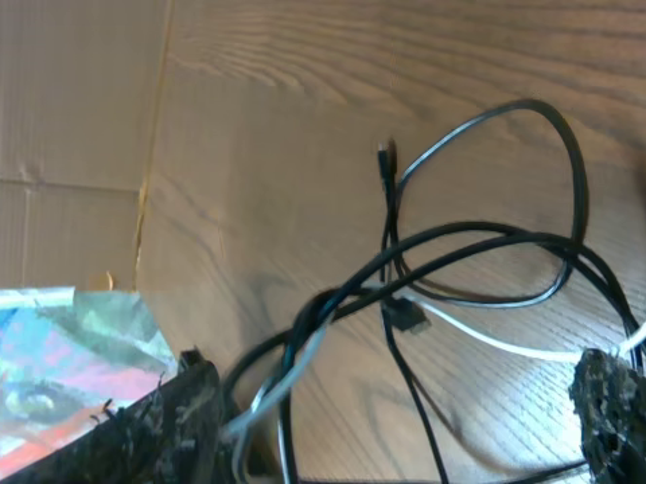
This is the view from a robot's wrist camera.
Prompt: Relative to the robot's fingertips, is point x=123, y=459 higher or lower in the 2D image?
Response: Lower.

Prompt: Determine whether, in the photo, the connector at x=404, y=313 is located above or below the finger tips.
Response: Above.

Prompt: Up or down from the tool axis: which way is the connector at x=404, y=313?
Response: Down.

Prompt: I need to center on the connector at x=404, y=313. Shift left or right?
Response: Right.

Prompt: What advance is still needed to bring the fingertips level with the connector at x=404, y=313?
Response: 194 millimeters.

